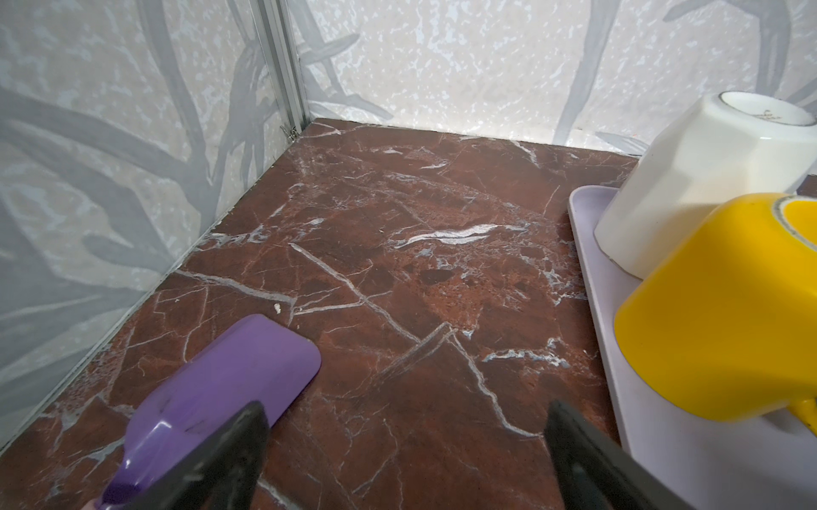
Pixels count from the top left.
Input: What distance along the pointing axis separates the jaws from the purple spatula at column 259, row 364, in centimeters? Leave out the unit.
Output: 6.6
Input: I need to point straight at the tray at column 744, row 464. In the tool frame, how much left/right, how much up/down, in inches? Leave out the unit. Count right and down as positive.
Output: (+7.2, +3.0)
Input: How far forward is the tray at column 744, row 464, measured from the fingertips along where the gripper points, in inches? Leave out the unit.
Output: 1.0
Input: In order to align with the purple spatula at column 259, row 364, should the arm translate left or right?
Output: left
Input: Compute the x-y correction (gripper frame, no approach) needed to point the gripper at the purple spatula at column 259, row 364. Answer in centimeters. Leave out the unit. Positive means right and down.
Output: (-8.7, +4.5)
